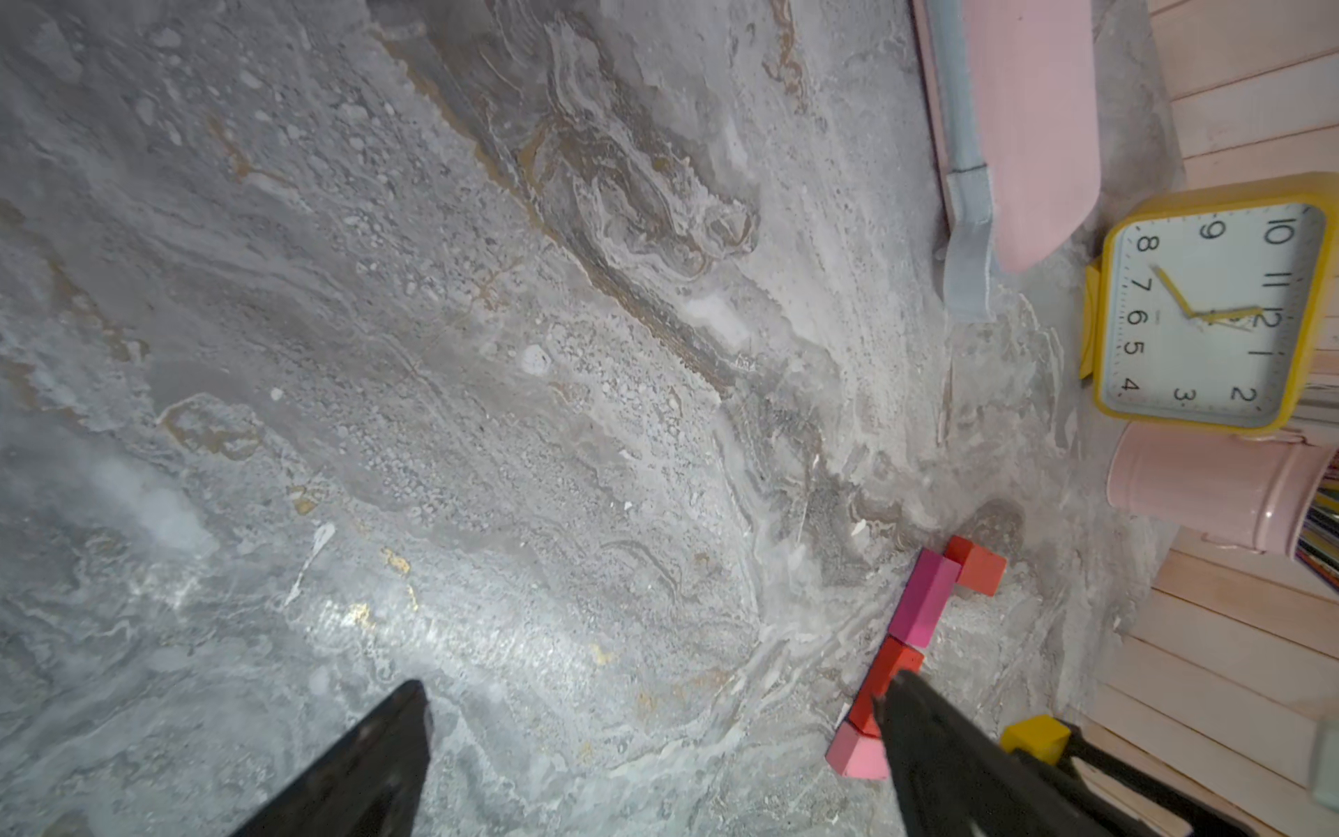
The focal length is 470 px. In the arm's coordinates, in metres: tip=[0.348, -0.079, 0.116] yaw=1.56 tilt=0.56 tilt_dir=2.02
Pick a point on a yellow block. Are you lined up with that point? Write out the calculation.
Yellow block: at (1039, 736)
Spot straight below the gripper: (530, 511)
Offset right in the picture ≈ 0.239 m
Offset up in the picture ≈ -0.137 m
Picture right, in the arm's axes = (cos(yaw), sin(yaw)) = (cos(1.56), sin(1.56)) = (0.011, 1.000)
Picture up, in the arm's axes = (-sin(yaw), cos(yaw)) = (-1.000, 0.011)
Move = offset right × picture right + offset up × picture up = 0.239 × (0.011, 1.000) + (-0.137) × (-1.000, 0.011) = (0.140, 0.237) m
Target = tip + move = (0.348, -0.079) + (0.140, 0.237) = (0.488, 0.158) m
Distance to move = √(0.140² + 0.237²) = 0.275 m
Lined up (within 0.02 m)? 0.275 ≥ 0.02, so no
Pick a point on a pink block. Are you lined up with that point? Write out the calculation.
Pink block: at (932, 579)
Spot straight below the gripper: (530, 511)
Offset right in the picture ≈ 0.253 m
Offset up in the picture ≈ -0.091 m
Picture right, in the arm's axes = (cos(yaw), sin(yaw)) = (cos(1.56), sin(1.56)) = (0.011, 1.000)
Picture up, in the arm's axes = (-sin(yaw), cos(yaw)) = (-1.000, 0.011)
Move = offset right × picture right + offset up × picture up = 0.253 × (0.011, 1.000) + (-0.091) × (-1.000, 0.011) = (0.094, 0.252) m
Target = tip + move = (0.348, -0.079) + (0.094, 0.252) = (0.442, 0.173) m
Distance to move = √(0.094² + 0.252²) = 0.269 m
Lined up (within 0.02 m)? 0.269 ≥ 0.02, so no
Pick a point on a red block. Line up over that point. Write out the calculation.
Red block: at (983, 565)
Spot straight below the gripper: (530, 511)
Offset right in the picture ≈ 0.314 m
Offset up in the picture ≈ -0.097 m
Picture right, in the arm's axes = (cos(yaw), sin(yaw)) = (cos(1.56), sin(1.56)) = (0.011, 1.000)
Picture up, in the arm's axes = (-sin(yaw), cos(yaw)) = (-1.000, 0.011)
Move = offset right × picture right + offset up × picture up = 0.314 × (0.011, 1.000) + (-0.097) × (-1.000, 0.011) = (0.100, 0.313) m
Target = tip + move = (0.348, -0.079) + (0.100, 0.313) = (0.448, 0.234) m
Distance to move = √(0.100² + 0.313²) = 0.329 m
Lined up to begin with (within 0.02 m)? 0.329 ≥ 0.02, so no
